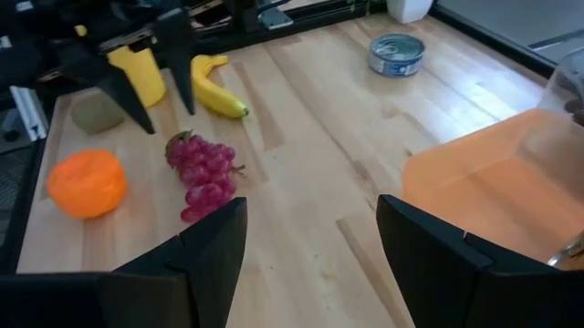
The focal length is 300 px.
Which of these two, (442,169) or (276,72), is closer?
(442,169)

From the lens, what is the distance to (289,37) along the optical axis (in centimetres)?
58.8

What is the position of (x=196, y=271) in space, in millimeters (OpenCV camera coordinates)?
(-19, 23, 61)

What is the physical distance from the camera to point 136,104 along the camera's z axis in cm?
24.9

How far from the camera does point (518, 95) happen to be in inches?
16.77

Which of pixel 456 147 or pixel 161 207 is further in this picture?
pixel 161 207

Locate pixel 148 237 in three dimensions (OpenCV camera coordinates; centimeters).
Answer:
(-15.1, 8.1, 31.4)

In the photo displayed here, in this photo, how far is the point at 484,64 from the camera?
48.3 centimetres

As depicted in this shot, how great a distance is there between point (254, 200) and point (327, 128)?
147mm

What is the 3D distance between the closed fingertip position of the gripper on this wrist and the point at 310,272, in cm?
18.9

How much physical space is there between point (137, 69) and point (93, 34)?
0.683 feet

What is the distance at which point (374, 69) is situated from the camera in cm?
48.7

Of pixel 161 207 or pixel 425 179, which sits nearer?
pixel 425 179

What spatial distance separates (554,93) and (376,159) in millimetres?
194

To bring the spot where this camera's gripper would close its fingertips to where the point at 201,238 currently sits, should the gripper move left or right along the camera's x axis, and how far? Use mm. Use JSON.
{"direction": "left", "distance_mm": 32}

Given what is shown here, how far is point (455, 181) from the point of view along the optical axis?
0.332 metres

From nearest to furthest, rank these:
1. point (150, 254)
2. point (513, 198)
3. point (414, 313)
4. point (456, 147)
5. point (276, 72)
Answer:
point (150, 254) → point (414, 313) → point (456, 147) → point (513, 198) → point (276, 72)

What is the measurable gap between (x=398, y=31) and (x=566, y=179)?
0.389 metres

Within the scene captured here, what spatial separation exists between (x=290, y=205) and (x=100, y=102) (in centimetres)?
31.0

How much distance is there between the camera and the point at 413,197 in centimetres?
31.0

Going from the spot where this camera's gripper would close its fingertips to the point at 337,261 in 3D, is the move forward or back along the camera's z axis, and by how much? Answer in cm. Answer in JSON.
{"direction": "forward", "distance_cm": 17.4}

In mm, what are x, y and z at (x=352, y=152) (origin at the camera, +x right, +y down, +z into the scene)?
(78, -10, 374)

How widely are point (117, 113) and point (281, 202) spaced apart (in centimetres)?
28.5

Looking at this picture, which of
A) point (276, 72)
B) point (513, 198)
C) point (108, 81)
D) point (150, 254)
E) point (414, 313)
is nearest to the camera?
point (150, 254)

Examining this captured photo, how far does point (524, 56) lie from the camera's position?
0.466m

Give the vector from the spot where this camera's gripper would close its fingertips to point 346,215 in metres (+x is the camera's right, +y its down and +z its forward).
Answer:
(0.049, 0.040, 0.207)

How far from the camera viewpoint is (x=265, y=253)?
293 mm
